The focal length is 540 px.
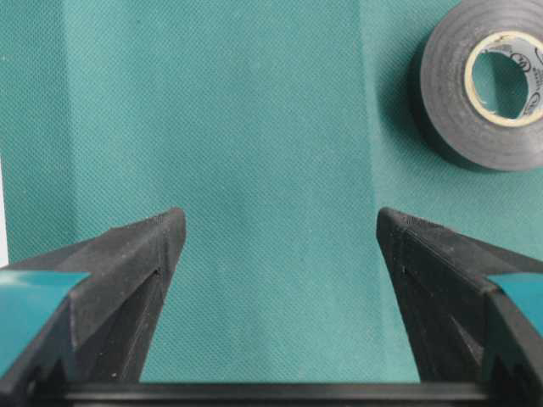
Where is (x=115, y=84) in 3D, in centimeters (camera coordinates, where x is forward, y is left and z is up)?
(21.5, 5.8, 4.6)

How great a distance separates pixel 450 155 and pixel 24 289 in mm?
165

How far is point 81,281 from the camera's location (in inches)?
4.05

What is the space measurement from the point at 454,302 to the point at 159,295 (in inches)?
3.17

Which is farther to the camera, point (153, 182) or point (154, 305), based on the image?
point (153, 182)

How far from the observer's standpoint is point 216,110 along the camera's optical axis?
0.712 ft

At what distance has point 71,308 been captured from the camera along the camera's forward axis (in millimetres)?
101

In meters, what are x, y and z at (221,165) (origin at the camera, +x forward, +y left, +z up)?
(0.216, 0.017, 0.014)

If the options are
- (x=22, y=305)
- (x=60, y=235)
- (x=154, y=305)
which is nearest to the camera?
(x=22, y=305)

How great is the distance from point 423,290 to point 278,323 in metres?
0.095

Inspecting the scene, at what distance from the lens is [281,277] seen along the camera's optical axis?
21.6cm

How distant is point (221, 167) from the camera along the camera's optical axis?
216mm

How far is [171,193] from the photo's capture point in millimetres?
215

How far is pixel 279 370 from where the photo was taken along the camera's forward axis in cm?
21.4

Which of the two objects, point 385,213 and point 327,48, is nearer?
point 385,213

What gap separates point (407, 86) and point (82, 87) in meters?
0.131

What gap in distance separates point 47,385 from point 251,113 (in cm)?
14.5

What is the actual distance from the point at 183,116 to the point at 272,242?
2.44 inches

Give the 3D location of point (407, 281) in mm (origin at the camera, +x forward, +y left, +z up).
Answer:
(138, -37, -21)

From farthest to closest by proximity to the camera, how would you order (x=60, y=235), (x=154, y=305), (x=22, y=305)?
1. (x=60, y=235)
2. (x=154, y=305)
3. (x=22, y=305)

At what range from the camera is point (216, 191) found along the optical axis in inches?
8.50

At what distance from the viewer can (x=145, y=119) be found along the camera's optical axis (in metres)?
0.215
